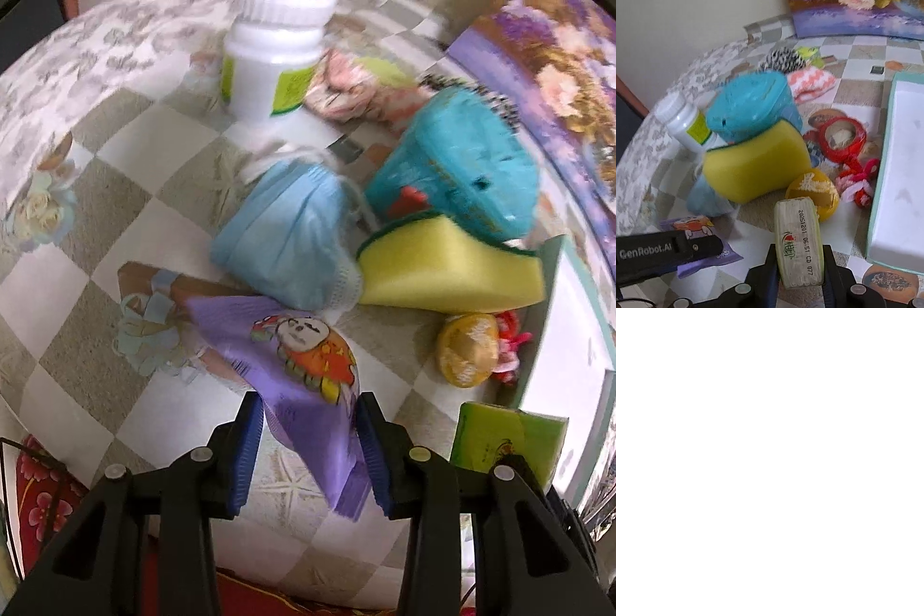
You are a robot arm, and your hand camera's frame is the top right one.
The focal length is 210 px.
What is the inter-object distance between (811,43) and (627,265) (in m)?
0.473

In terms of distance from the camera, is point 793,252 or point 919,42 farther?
point 919,42

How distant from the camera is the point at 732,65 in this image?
0.493m

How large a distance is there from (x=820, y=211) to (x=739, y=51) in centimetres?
53.0

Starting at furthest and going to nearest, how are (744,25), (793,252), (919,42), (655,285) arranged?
(744,25)
(919,42)
(655,285)
(793,252)

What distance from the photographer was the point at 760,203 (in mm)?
225

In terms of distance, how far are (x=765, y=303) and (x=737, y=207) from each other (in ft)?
0.580

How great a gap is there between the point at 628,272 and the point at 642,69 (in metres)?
1.294

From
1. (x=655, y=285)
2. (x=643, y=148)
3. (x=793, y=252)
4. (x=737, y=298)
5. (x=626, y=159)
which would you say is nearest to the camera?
(x=737, y=298)

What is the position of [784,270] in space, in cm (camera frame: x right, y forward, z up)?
(0.6, 8.7, -5.5)

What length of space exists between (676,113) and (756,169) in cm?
16.8

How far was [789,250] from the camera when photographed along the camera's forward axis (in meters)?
0.091

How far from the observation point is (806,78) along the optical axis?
0.243 m

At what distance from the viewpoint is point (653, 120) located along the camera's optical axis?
1.819 feet

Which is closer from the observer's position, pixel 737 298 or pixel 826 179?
pixel 737 298

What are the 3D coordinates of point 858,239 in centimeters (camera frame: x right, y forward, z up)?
(7.9, 16.0, -7.5)

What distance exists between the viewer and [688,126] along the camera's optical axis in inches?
11.19

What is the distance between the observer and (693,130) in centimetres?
29.2

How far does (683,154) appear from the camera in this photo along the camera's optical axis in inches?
14.01

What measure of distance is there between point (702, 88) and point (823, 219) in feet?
1.476

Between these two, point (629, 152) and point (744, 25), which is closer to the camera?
point (629, 152)

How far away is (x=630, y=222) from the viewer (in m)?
0.338

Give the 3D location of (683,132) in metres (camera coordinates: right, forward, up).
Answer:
(-0.129, 0.286, 0.037)
